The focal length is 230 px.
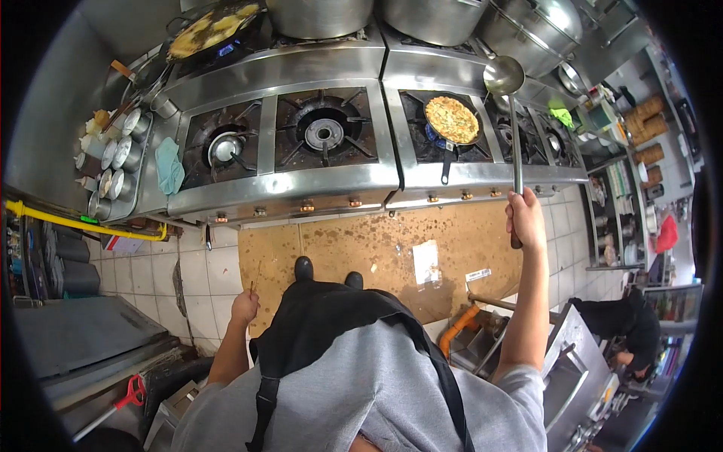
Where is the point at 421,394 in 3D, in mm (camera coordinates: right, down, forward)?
(67, 173, 184)

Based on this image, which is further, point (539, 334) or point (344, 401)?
point (539, 334)

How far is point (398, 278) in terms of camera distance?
133.4 centimetres

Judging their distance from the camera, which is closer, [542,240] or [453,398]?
[453,398]

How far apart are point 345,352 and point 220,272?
1.343 metres

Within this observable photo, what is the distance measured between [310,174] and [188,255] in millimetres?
1234

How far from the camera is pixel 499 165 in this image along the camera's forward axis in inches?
26.80

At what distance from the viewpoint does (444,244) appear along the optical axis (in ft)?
4.523

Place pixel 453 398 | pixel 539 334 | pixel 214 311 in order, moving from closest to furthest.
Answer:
pixel 453 398, pixel 539 334, pixel 214 311

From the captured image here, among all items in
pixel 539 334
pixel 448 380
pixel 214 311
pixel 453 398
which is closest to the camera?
pixel 453 398

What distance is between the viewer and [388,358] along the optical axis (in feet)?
0.777

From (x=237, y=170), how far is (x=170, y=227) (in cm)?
111.0

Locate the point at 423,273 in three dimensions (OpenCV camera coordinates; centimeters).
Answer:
(40.3, 29.6, 135.3)

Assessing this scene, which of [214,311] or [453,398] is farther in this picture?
[214,311]

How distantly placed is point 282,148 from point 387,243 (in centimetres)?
88.9

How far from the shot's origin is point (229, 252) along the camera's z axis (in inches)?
51.19

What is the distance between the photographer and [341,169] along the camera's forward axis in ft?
2.103

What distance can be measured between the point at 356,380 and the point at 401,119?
0.712 metres

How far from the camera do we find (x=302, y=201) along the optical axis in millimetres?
793

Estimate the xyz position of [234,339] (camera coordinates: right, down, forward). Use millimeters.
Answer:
(-278, 261, 427)

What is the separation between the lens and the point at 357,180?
65.2 centimetres

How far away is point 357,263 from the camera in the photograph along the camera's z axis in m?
1.336

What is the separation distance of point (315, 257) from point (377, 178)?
2.605 ft
